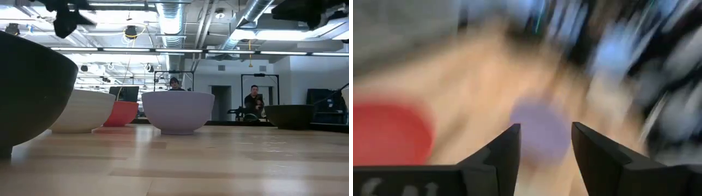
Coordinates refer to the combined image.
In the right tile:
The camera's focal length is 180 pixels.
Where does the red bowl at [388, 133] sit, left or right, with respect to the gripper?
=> left
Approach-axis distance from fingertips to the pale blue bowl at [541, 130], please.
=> 216 mm
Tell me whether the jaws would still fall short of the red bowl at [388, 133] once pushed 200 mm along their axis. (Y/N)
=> N
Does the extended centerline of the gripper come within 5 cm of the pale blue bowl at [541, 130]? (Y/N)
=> N
